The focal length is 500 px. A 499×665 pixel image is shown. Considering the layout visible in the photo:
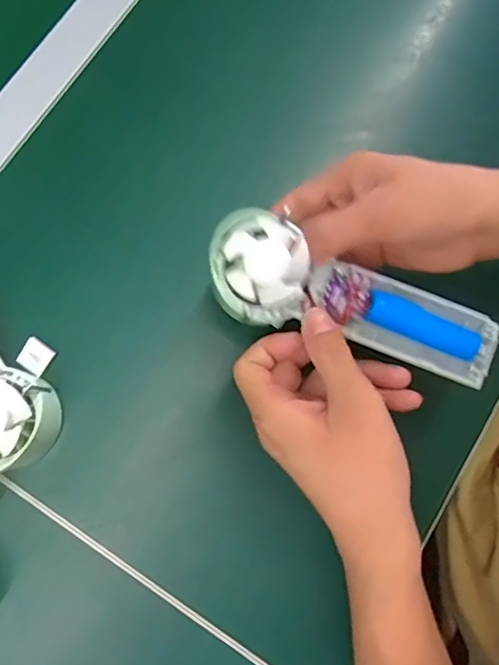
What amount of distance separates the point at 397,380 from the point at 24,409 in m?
0.22

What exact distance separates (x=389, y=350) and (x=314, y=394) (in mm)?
51

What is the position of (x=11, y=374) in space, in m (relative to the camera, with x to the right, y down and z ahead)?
(-0.152, 0.027, 0.309)

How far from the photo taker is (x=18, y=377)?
30.9 centimetres

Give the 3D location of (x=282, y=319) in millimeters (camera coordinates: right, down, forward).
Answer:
(18, -8, 301)

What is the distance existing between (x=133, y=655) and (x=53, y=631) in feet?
0.20

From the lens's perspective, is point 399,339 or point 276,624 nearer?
point 399,339

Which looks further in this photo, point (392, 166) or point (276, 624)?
point (276, 624)

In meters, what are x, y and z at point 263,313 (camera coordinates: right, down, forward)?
(0.007, -0.011, 0.299)

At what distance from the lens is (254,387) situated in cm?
29.4

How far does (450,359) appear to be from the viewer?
304 mm

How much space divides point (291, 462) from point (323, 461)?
18 mm

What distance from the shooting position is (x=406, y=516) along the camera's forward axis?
10.83 inches

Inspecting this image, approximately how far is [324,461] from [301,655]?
0.508 ft

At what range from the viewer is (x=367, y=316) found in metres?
0.30

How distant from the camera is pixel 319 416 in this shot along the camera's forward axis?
0.28 meters

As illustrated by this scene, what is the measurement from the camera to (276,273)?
0.29 metres

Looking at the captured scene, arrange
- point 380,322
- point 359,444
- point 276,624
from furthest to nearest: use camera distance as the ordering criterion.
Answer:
1. point 276,624
2. point 380,322
3. point 359,444

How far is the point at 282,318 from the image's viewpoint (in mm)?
301

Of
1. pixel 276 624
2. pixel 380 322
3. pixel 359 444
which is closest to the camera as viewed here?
pixel 359 444

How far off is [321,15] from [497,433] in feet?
1.55

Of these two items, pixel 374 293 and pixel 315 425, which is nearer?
pixel 315 425

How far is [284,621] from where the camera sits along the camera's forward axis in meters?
0.34
